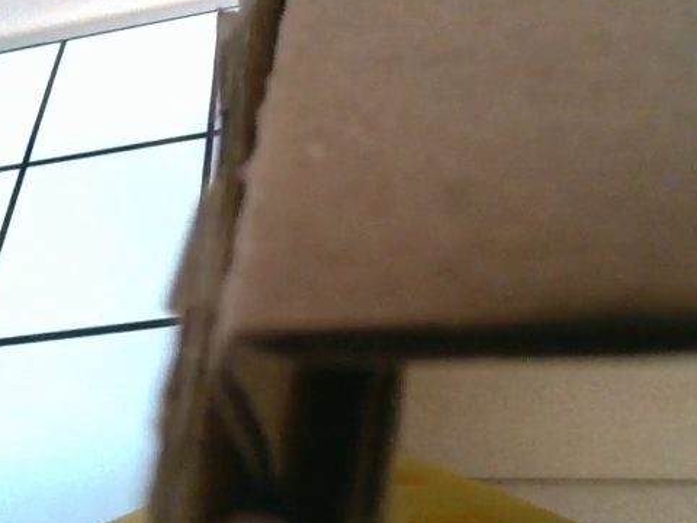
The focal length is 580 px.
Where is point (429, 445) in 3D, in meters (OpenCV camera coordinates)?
(0.026, 0.059, 0.185)

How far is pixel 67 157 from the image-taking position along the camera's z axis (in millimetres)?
285

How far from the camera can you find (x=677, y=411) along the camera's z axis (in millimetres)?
179

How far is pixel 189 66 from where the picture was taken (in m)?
0.307

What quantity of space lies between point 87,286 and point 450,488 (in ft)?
0.679

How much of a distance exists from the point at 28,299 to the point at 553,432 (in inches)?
8.43

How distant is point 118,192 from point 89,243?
0.095 feet

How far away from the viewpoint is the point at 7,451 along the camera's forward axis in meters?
0.206

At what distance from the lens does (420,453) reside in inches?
7.27

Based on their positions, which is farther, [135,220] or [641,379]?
[135,220]

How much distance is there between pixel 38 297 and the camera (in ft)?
0.792

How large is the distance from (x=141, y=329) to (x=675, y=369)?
19.2 centimetres

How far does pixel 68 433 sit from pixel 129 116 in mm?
163

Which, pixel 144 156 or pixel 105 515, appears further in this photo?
pixel 144 156

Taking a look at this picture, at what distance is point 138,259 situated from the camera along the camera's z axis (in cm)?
24.4

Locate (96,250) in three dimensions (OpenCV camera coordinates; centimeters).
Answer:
(-11.1, -0.5, 25.0)

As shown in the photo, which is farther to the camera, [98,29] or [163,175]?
[98,29]

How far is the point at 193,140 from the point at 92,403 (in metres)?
0.131

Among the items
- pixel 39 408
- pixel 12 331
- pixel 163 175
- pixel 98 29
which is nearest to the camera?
pixel 39 408

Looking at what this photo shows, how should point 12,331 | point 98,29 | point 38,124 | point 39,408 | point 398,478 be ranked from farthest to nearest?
point 98,29
point 38,124
point 12,331
point 39,408
point 398,478

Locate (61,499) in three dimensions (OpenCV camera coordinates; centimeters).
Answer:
(-9.9, 8.2, 19.4)

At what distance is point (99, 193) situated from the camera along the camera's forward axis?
26.8 centimetres

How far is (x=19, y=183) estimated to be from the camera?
281mm
